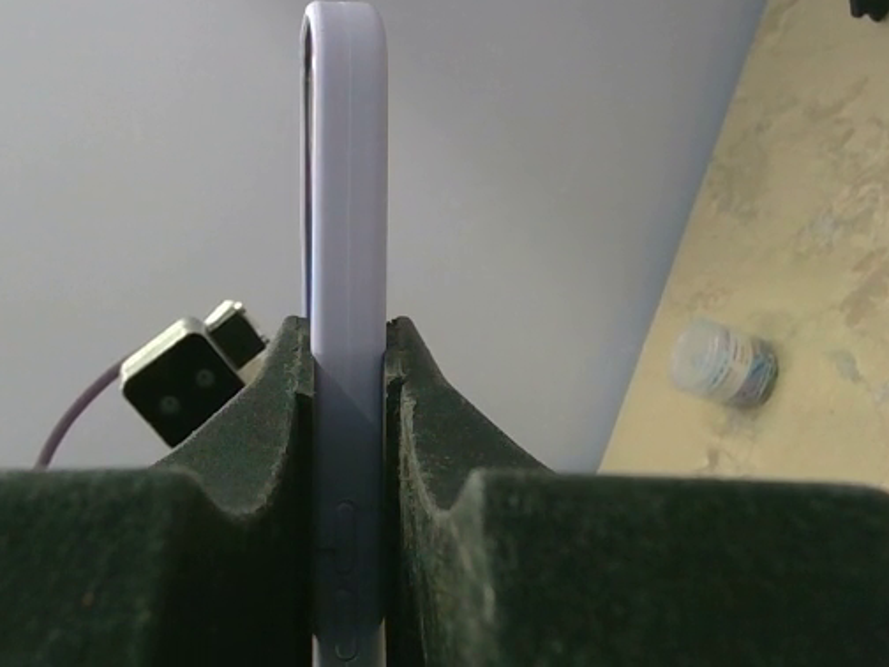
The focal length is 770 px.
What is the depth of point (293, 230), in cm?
79.1
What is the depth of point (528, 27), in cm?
80.2
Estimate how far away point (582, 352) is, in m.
0.805
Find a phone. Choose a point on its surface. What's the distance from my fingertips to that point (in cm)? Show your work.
Where the fingertips would meet: pixel (351, 334), depth ≈ 15.0 cm
Phone: pixel (343, 39), depth ≈ 11.1 cm
Ahead = object depth - fingertip depth = 11.1 - 15.0 = -3.9 cm
Right of the fingertips ≈ -0.1 cm
Down from the fingertips ≈ -4.7 cm
Straight-line distance = √(ahead² + right² + down²) = √((-3.9)² + (-0.1)² + (-4.7)²) = 6.1 cm
